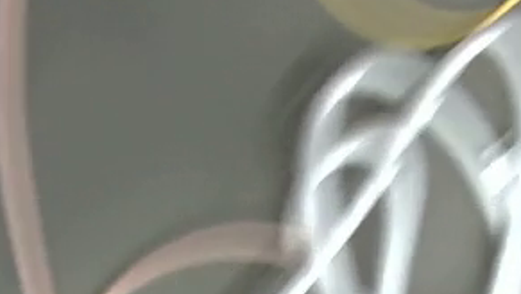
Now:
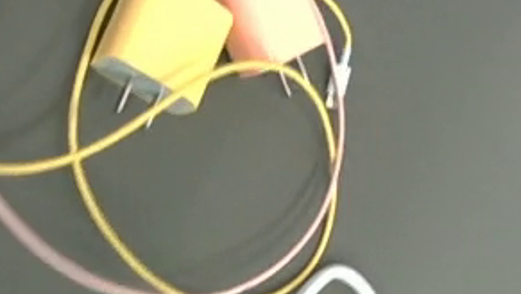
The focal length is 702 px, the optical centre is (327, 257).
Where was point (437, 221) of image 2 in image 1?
out of view
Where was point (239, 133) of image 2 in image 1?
out of view
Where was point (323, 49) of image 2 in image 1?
out of view
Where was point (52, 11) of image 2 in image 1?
out of view
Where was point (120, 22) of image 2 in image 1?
out of view
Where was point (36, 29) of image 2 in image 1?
out of view
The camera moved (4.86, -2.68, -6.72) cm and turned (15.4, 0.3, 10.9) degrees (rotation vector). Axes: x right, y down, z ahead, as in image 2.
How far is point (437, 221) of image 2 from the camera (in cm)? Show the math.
In image 1: out of view, so can't triangulate
Depth by eye: about 39.5 cm
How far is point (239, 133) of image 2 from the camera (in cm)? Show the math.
In image 1: out of view, so can't triangulate
Depth by eye: about 31.5 cm
